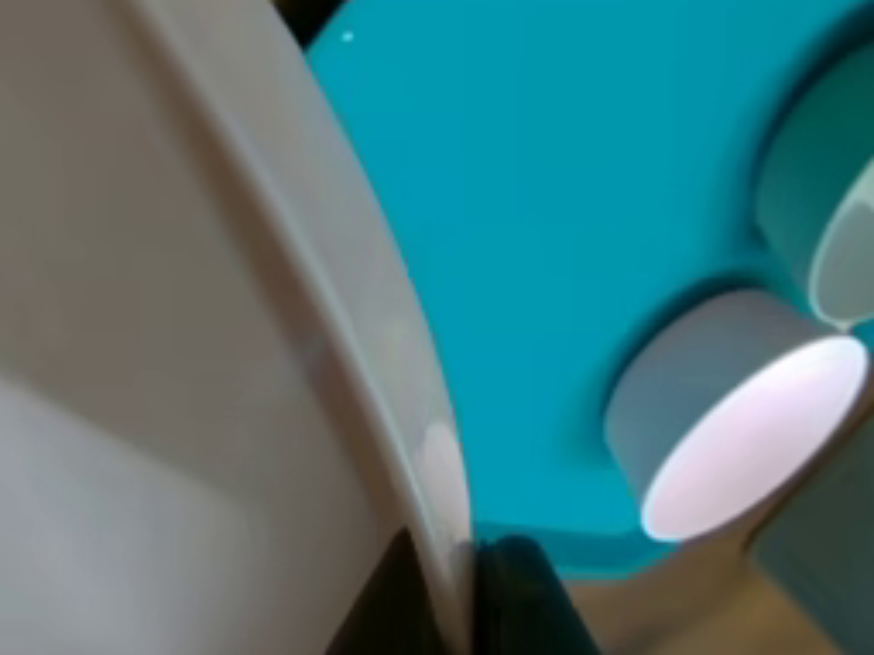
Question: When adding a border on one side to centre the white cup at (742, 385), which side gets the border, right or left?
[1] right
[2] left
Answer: [1]

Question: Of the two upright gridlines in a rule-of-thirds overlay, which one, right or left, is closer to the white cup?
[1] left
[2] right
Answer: [2]

